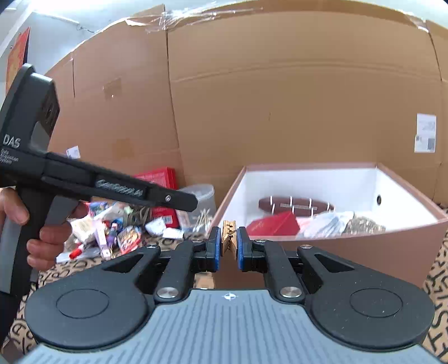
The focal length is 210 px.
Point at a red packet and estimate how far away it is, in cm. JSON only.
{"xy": [275, 224], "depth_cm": 28.6}
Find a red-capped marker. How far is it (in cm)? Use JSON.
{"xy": [77, 254], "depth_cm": 31.9}
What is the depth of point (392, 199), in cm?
30.1
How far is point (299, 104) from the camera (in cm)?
37.9
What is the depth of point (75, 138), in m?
0.518
